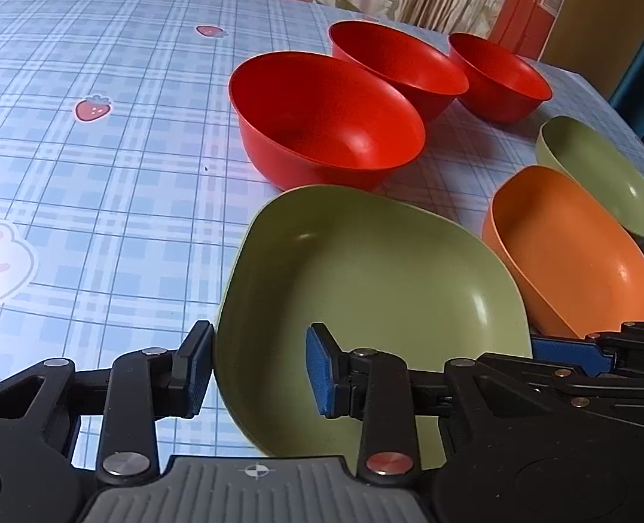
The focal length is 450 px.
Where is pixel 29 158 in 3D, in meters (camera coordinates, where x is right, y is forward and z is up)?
(-0.160, 0.205, 0.056)

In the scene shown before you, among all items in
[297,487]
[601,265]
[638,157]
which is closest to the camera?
[297,487]

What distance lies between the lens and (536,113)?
0.420 metres

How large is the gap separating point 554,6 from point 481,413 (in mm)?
688

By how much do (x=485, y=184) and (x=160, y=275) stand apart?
0.229 meters

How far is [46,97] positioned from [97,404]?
0.245 m

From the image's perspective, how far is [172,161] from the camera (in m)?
0.233

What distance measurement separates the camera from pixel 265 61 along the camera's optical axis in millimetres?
238

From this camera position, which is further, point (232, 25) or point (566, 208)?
point (232, 25)

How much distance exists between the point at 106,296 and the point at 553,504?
0.580 ft

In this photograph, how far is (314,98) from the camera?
0.266m

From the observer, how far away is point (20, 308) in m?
0.158

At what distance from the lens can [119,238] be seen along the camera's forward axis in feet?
0.637

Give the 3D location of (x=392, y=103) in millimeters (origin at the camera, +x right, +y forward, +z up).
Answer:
(44, 253, 92)

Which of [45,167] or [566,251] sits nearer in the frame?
[45,167]

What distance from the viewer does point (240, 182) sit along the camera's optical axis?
0.236 m

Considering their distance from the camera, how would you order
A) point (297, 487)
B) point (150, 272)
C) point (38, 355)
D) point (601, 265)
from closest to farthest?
point (297, 487) → point (38, 355) → point (150, 272) → point (601, 265)

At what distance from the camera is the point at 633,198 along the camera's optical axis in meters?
0.358

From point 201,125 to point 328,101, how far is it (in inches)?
3.17

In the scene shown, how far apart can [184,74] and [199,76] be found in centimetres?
1.1

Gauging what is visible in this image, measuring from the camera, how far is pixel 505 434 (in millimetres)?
68

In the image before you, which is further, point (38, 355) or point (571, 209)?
point (571, 209)

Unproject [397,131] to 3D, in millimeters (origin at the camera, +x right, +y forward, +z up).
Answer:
(45, 251, 74)
